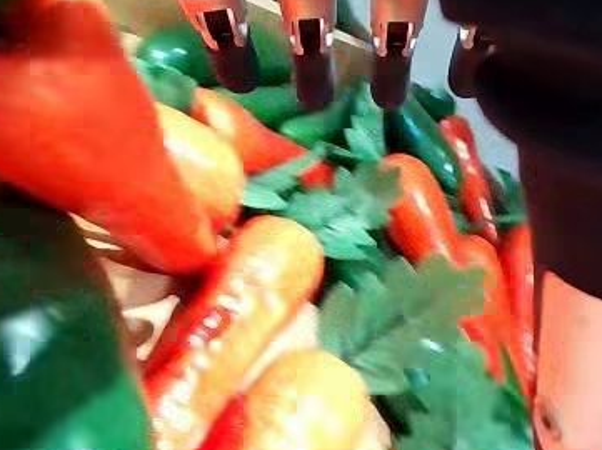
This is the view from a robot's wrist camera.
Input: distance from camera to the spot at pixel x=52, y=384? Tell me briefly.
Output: Estimated at 0.118 m.
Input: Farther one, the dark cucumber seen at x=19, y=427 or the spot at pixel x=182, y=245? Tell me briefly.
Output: The spot at pixel x=182, y=245 is further away.
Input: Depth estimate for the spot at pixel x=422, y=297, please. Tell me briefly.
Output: The spot at pixel x=422, y=297 sits about 0.268 m away.
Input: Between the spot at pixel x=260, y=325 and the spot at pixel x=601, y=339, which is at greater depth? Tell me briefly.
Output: That's the spot at pixel x=260, y=325.
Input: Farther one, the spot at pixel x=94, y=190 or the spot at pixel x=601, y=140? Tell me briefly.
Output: The spot at pixel x=94, y=190 is further away.
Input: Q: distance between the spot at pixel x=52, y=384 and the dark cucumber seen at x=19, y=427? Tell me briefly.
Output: Somewhere around 0.010 m.
